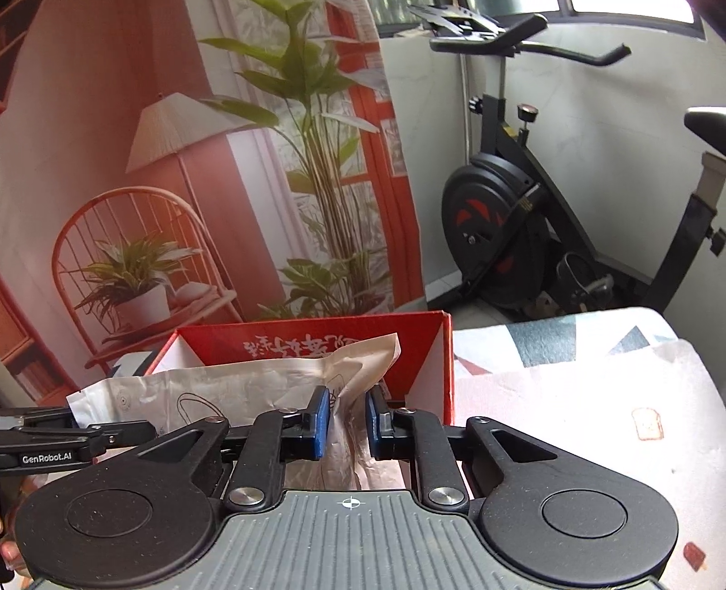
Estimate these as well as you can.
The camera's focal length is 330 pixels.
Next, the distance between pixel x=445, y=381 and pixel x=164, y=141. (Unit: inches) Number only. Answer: 26.8
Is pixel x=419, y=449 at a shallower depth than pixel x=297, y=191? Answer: Yep
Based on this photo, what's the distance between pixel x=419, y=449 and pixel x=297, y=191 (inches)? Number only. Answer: 28.7
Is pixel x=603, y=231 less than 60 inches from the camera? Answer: Yep
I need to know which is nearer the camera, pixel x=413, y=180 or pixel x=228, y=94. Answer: pixel x=228, y=94
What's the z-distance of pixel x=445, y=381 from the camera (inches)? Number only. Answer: 9.2
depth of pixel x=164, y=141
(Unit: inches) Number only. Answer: 21.8
